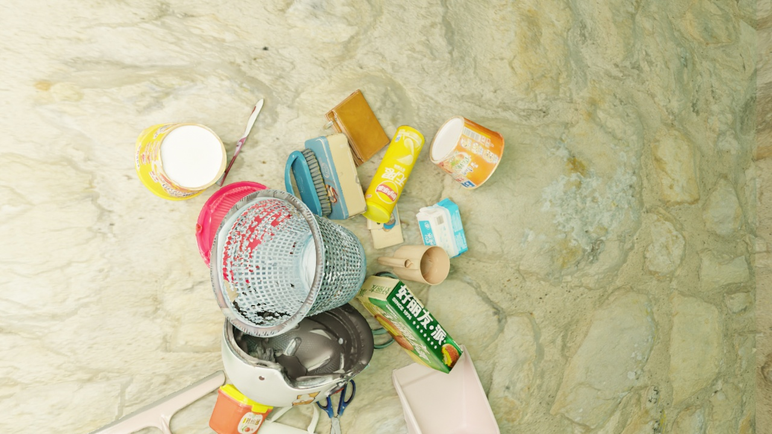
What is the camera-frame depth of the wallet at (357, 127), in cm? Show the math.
Edges: (341, 101), (375, 154)
True size across the line of sight ~ 13.1 cm
Apparent size = sqrt((375 - 341)**2 + (154 - 101)**2) = 63 px
Focal length ~ 550 px
Depth = focal length * true size / apparent size = 550 * 13.1 / 63 = 114.4 cm
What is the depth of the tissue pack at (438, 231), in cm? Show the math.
Edges: (436, 203), (450, 258)
True size across the line of sight ~ 12.9 cm
Apparent size = sqrt((450 - 436)**2 + (258 - 203)**2) = 57 px
Depth = focal length * true size / apparent size = 550 * 12.9 / 57 = 124.5 cm
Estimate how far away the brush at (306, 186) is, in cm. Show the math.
Edges: (305, 148), (326, 217)
True size across the line of sight ~ 13.9 cm
Apparent size = sqrt((326 - 305)**2 + (217 - 148)**2) = 72 px
Depth = focal length * true size / apparent size = 550 * 13.9 / 72 = 106.2 cm
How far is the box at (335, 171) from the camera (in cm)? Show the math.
Edges: (323, 136), (350, 217)
True size across the line of sight ~ 17.0 cm
Apparent size = sqrt((350 - 323)**2 + (217 - 136)**2) = 85 px
Depth = focal length * true size / apparent size = 550 * 17.0 / 85 = 110.0 cm
